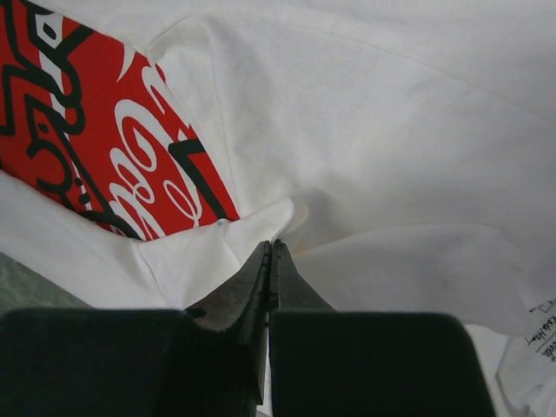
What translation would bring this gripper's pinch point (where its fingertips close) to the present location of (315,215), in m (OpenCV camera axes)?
(0.020, -0.014, 0.020)

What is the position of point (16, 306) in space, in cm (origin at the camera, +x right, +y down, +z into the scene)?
(-26.1, 9.7, 32.9)

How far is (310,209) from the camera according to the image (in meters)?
0.169

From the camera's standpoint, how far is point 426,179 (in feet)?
0.491

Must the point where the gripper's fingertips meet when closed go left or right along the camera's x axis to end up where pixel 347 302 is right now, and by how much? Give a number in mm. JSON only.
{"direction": "right", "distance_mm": 37}

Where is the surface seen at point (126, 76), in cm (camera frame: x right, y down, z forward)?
(-8.7, -7.2, 18.7)

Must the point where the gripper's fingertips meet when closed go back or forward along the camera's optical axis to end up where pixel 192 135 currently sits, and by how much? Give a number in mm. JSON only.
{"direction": "forward", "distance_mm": 36}

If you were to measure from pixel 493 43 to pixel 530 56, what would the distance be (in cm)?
1.4

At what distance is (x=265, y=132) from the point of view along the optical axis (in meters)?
0.163

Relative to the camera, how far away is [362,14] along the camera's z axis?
139 millimetres

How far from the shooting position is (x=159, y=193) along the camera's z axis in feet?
0.683

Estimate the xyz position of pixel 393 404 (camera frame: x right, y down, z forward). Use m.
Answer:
(0.009, 0.017, 0.029)

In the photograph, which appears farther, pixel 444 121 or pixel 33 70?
pixel 33 70

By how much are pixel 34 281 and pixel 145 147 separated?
0.665ft

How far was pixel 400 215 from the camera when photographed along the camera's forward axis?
160 mm

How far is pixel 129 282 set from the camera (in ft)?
0.740

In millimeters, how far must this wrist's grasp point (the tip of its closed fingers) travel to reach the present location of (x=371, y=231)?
49

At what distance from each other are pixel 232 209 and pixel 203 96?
2.45 inches

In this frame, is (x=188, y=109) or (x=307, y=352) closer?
(x=307, y=352)

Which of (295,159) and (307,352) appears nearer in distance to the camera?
(307,352)

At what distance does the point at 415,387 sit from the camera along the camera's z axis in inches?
1.18

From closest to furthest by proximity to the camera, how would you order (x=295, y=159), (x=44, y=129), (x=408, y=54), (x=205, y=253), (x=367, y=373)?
(x=367, y=373) → (x=408, y=54) → (x=295, y=159) → (x=205, y=253) → (x=44, y=129)

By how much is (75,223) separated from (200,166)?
11.6 centimetres

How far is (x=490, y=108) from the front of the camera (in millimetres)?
136

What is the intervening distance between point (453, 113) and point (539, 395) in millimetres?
144

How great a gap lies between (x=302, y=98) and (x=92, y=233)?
0.574 ft

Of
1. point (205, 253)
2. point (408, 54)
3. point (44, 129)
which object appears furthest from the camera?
point (44, 129)
